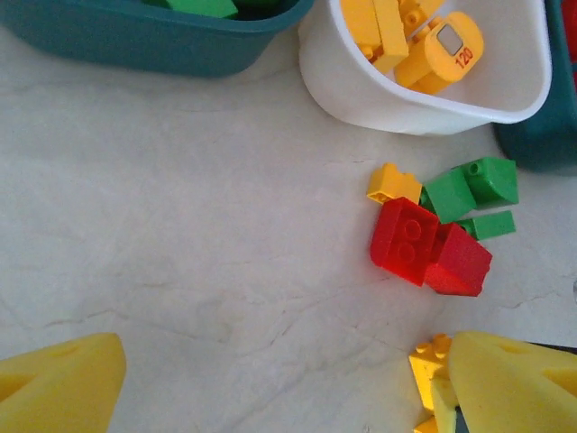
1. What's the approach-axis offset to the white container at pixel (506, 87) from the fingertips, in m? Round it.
About 0.19 meters
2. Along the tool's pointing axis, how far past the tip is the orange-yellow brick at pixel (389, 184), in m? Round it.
About 0.15 meters
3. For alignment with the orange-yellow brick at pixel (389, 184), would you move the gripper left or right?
Right
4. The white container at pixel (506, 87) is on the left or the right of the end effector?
Right
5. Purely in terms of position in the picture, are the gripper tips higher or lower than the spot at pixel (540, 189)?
Lower
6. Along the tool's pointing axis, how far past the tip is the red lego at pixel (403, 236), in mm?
About 122 millimeters
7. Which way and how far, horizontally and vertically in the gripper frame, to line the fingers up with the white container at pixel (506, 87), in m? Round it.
Right 0.15 meters / up 0.05 meters
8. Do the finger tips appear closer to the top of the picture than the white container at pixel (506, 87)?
No
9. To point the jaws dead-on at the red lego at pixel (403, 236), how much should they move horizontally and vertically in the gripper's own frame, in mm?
Right 73 millimeters / down 34 millimeters
